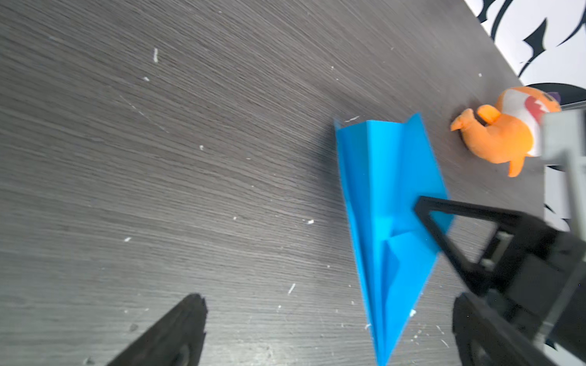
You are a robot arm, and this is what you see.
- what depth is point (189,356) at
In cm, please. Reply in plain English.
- The depth of point (189,356) is 9.6 centimeters.
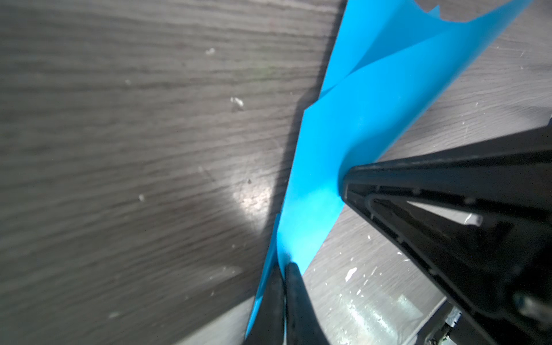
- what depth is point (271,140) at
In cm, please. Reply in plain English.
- The depth of point (271,140) is 7.4 centimeters.
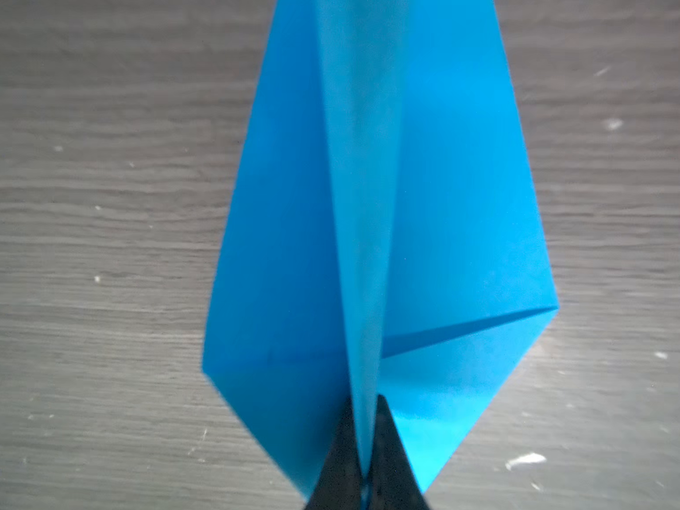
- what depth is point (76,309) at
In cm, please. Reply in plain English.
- The depth of point (76,309) is 13.3 centimeters.
